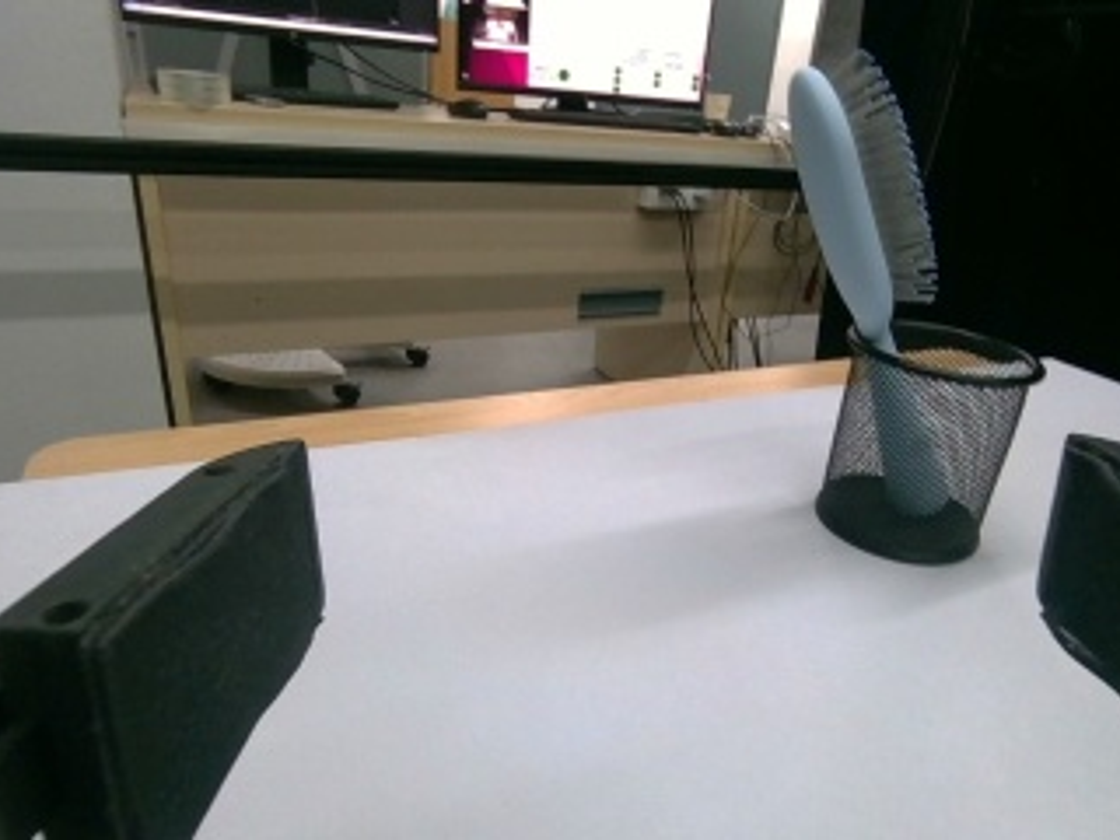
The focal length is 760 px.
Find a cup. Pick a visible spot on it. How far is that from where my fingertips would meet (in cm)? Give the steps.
Where the fingertips would meet: pixel (665, 470), depth ≈ 11.4 cm
Cup: pixel (936, 397), depth ≈ 33.5 cm
Forward = object depth − fingertip depth = 33.5 − 11.4 = 22.1 cm
Right of the fingertips ≈ 13.9 cm
Down from the fingertips ≈ -1.8 cm
Distance = √(forward² + right² + down²) = √(22.1² + 13.9² + (-1.8)²) = 26.2 cm
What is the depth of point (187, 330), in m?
1.34
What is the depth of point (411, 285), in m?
1.49
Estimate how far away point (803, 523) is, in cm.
39.5
